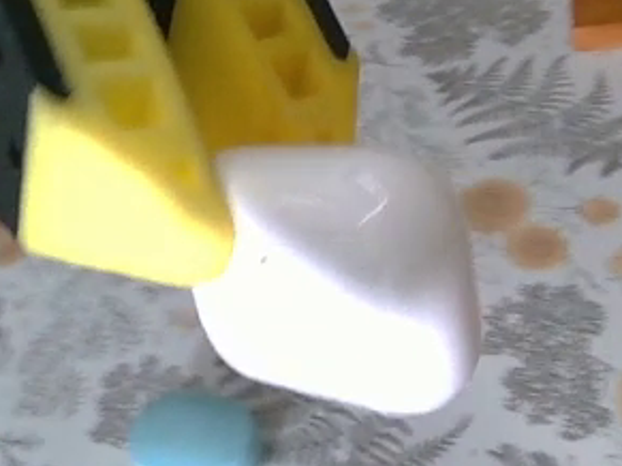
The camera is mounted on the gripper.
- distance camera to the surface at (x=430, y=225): 4.9 inches
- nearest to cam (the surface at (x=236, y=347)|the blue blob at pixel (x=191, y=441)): The surface at (x=236, y=347)
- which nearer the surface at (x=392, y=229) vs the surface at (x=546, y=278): The surface at (x=392, y=229)
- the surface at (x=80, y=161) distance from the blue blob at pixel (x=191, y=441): 9.8 inches
